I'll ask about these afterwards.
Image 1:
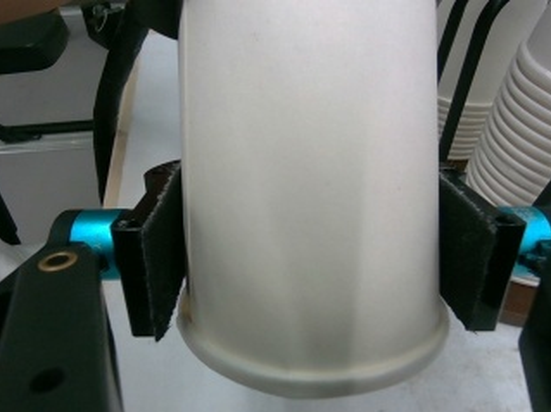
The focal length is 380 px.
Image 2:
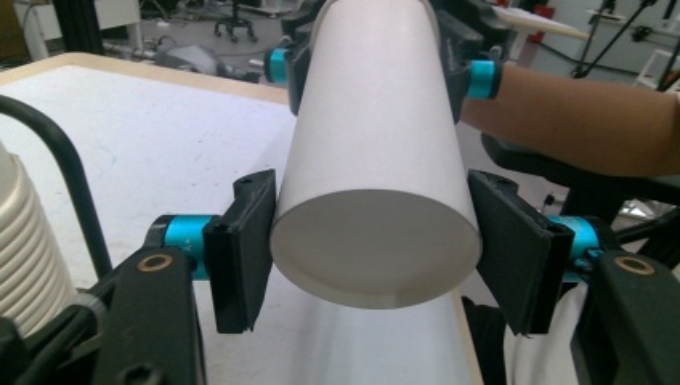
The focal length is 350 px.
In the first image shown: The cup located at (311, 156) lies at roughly seven centimetres from the camera.
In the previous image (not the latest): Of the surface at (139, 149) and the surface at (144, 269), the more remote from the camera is the surface at (139, 149).
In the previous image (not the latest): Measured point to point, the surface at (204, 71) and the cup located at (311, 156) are three centimetres apart.
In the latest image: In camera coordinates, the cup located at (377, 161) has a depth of eight centimetres.
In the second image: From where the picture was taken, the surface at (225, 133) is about forty centimetres away.
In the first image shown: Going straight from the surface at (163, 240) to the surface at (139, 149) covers twenty-three centimetres.
